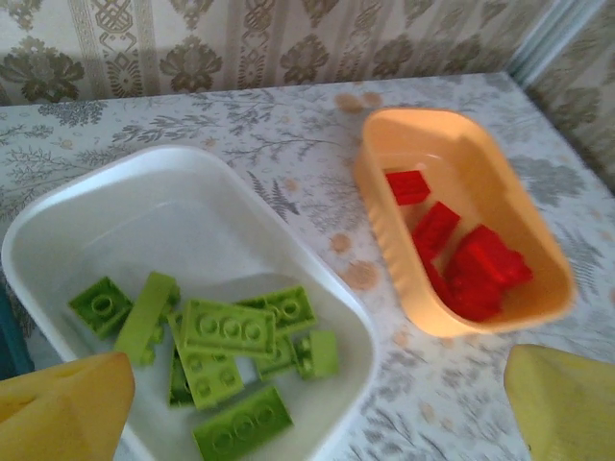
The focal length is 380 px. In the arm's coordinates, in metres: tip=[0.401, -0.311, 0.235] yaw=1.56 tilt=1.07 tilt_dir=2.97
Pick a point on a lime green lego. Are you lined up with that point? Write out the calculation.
Lime green lego: at (101, 306)
Going straight down, the gripper lands at: (237, 440)
Gap right in the picture ~ -0.105 m
Gap up in the picture ~ 0.082 m
Picture right, in the arm's axes = (cos(yaw), sin(yaw)) = (cos(1.56), sin(1.56)) = (0.011, 1.000)
Picture up, in the arm's axes = (-sin(yaw), cos(yaw)) = (-1.000, 0.011)
Move = gap right * picture right + gap up * picture up = -0.105 * (0.011, 1.000) + 0.082 * (-1.000, 0.011) = (-0.083, -0.104) m
Goal = tip + move = (0.401, -0.311) + (-0.083, -0.104) = (0.318, -0.415) m
Length of the move = sqrt((-0.083)**2 + (-0.104)**2) = 0.133 m
Lined up (within 0.02 m)? 0.133 >= 0.02, so no
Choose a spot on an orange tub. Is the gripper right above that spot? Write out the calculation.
Orange tub: at (468, 175)
Going straight down, the gripper lands at: (237, 440)
Gap right in the picture ~ 0.244 m
Gap up in the picture ~ 0.279 m
Picture right, in the arm's axes = (cos(yaw), sin(yaw)) = (cos(1.56), sin(1.56)) = (0.011, 1.000)
Picture up, in the arm's axes = (-sin(yaw), cos(yaw)) = (-1.000, 0.011)
Move = gap right * picture right + gap up * picture up = 0.244 * (0.011, 1.000) + 0.279 * (-1.000, 0.011) = (-0.276, 0.247) m
Goal = tip + move = (0.401, -0.311) + (-0.276, 0.247) = (0.125, -0.064) m
Length of the move = sqrt((-0.276)**2 + 0.247**2) = 0.370 m
Lined up (within 0.02 m)? 0.370 >= 0.02, so no
